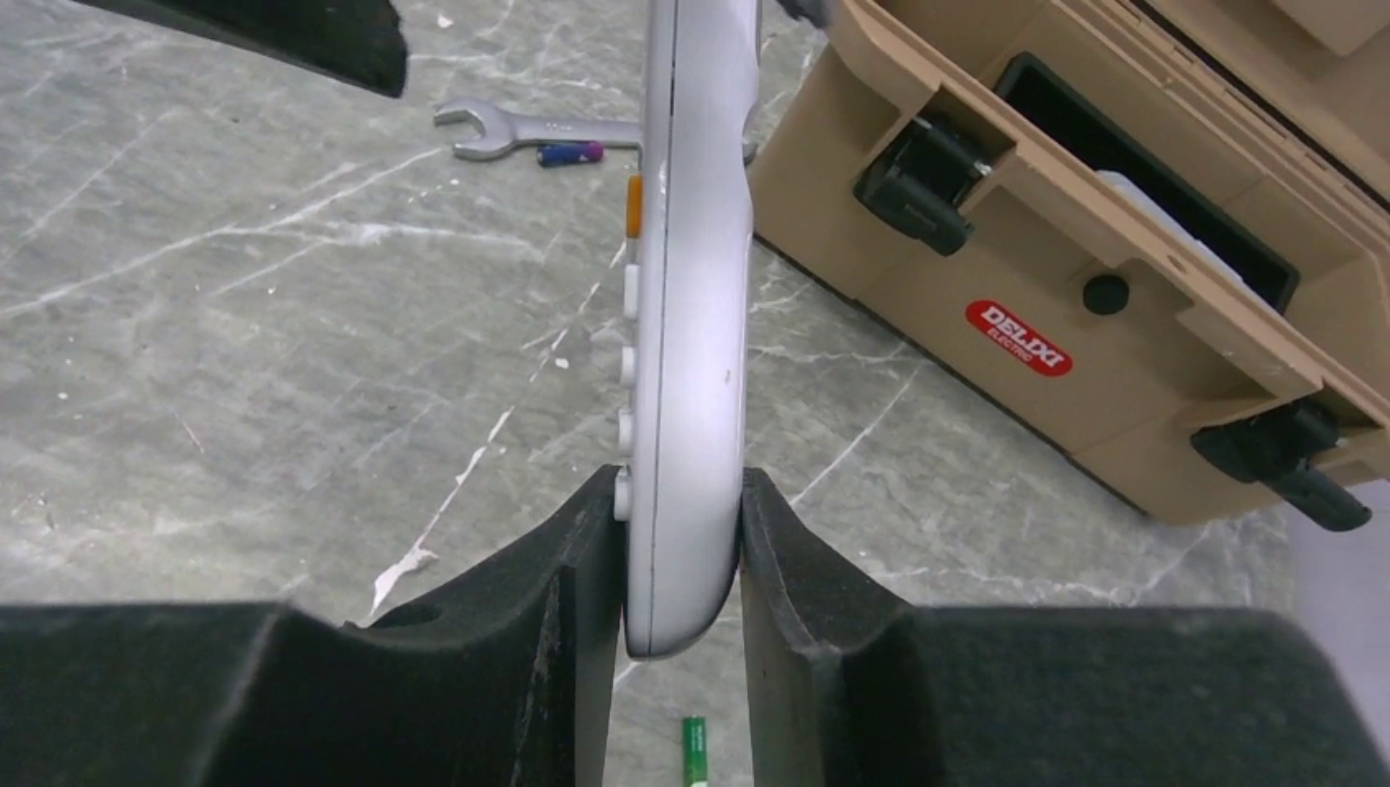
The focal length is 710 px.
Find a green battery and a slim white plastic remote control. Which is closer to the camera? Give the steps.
Green battery: at (692, 725), depth ≈ 32.4 cm
Slim white plastic remote control: at (682, 368), depth ≈ 10.9 cm
Comparison: 10.9 < 32.4
Answer: slim white plastic remote control
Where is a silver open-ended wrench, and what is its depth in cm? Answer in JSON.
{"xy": [508, 130], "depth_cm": 43.7}
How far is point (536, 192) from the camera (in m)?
0.433
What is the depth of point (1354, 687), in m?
0.526
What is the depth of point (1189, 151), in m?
0.519
